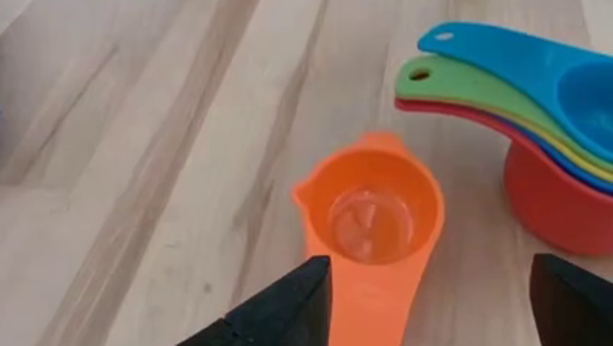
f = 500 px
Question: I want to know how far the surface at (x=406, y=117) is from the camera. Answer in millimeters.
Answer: 281 mm

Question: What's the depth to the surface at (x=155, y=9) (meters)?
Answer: 0.348 m

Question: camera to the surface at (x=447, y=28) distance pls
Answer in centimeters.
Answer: 23.6 cm

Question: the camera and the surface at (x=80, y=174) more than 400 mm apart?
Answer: Nope

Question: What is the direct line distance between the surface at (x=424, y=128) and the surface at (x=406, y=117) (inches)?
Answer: 0.5 in

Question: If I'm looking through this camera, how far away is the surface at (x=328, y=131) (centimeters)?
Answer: 27.7 cm

